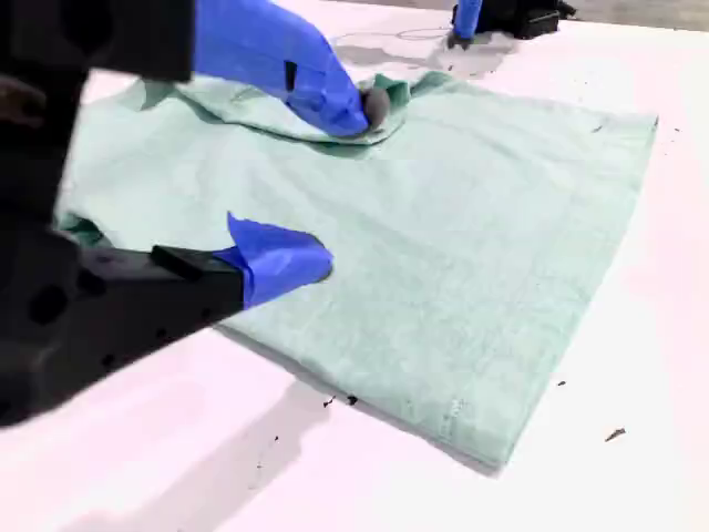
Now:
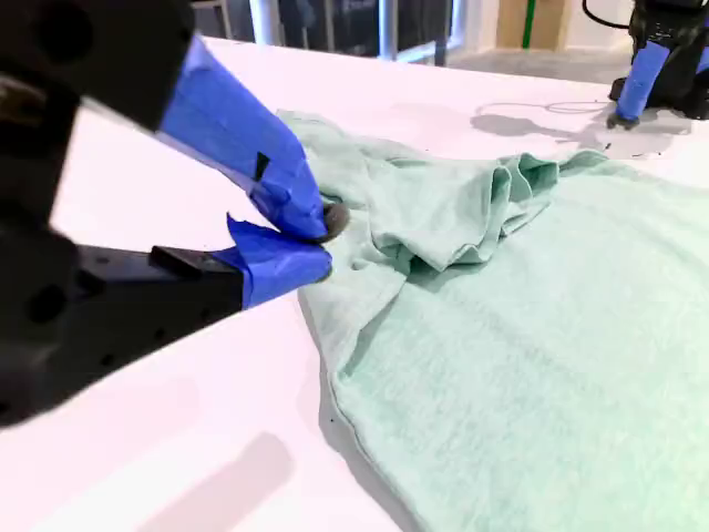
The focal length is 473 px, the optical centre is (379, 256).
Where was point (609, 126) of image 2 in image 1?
[450, 47]
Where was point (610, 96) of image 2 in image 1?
[452, 22]
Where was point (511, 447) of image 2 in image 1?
[380, 301]
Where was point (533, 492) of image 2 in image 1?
[397, 325]
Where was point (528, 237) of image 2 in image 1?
[388, 151]
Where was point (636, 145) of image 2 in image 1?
[473, 65]
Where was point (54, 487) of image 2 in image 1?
out of view
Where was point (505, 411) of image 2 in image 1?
[375, 279]
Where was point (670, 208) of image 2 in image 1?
[499, 116]
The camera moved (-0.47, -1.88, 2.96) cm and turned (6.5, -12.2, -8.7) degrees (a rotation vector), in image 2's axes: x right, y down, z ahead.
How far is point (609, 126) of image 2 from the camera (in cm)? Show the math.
In image 1: (450, 47)
Lens distortion: too large to triangulate
Estimated depth: about 40.9 cm
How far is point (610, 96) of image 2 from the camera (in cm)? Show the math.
In image 1: (452, 22)
Lens distortion: too large to triangulate
Estimated depth: about 48.9 cm
